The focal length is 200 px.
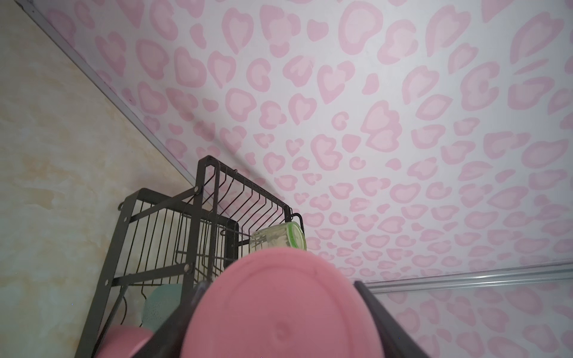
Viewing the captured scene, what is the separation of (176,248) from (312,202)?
37.2cm

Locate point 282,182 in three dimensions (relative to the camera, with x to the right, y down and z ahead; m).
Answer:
(0.006, 0.012, 0.573)

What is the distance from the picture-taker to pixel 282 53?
0.383 meters

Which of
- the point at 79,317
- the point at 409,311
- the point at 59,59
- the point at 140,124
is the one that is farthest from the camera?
the point at 409,311

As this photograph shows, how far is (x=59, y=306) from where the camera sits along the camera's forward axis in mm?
299

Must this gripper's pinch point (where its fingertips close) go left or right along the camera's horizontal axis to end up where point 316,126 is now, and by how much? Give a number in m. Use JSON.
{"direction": "right", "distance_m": 0.085}

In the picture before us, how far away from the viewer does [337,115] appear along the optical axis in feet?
1.444

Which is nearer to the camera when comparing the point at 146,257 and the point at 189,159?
the point at 146,257

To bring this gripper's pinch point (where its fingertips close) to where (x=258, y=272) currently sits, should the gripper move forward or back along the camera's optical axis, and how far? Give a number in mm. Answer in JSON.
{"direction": "back", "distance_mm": 21}

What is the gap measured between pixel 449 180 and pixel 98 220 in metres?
0.766

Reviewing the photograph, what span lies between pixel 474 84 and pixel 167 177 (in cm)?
68.3

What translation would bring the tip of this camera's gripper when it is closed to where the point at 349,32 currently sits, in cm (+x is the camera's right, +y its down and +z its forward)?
(12.2, -29.1, 25.6)

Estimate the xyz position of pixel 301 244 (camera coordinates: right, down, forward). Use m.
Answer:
(0.042, 0.121, 0.394)

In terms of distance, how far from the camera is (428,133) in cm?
43.6

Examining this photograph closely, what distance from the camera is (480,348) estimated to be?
56.4cm

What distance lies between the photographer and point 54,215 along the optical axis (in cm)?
32.3

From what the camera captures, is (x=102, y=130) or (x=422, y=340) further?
(x=422, y=340)

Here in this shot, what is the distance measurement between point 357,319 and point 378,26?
1.384 ft

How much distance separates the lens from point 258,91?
43.1 centimetres

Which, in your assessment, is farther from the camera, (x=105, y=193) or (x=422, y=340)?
(x=422, y=340)

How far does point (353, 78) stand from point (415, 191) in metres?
0.332

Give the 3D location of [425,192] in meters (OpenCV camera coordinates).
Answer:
(0.380, 0.034, 0.523)

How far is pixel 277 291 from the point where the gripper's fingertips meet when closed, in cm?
2.8

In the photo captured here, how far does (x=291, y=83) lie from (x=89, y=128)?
413 millimetres

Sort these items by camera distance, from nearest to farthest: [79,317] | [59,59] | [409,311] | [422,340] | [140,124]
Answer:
[79,317] → [59,59] → [140,124] → [422,340] → [409,311]

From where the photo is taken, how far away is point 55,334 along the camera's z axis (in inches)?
11.35

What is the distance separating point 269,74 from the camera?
1.338ft
